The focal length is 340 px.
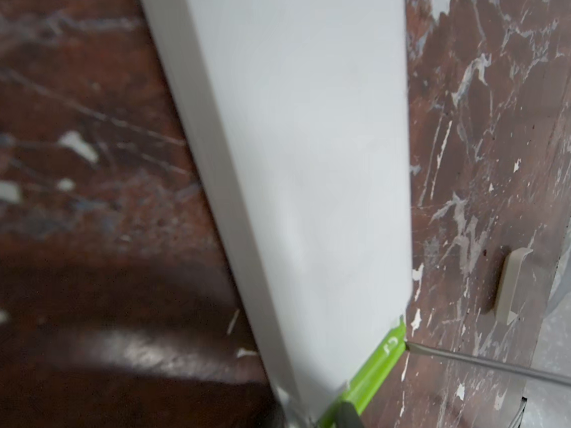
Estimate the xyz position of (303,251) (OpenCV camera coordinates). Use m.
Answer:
(0.004, 0.007, 0.070)

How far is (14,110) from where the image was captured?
4.8cm

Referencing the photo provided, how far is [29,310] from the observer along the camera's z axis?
52 millimetres

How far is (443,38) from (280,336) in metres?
0.113

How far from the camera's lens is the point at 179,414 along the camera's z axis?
7.3cm

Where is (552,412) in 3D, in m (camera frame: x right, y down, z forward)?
(0.459, 0.318, 0.536)

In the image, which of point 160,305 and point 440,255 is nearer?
point 160,305

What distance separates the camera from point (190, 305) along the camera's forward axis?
0.232 ft

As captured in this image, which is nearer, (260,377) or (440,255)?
(260,377)

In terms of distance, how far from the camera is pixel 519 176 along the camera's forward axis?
0.232 m

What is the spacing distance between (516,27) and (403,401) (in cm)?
18.8

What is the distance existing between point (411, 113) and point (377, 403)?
0.112m

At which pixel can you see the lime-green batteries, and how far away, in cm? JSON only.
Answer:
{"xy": [371, 377], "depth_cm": 10.2}

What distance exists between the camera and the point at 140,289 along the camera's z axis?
0.207ft

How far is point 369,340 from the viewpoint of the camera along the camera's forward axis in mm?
96

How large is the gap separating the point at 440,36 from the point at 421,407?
17.4cm

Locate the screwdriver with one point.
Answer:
(559, 382)

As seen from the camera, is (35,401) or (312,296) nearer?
(35,401)

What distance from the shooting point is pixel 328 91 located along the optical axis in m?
0.067
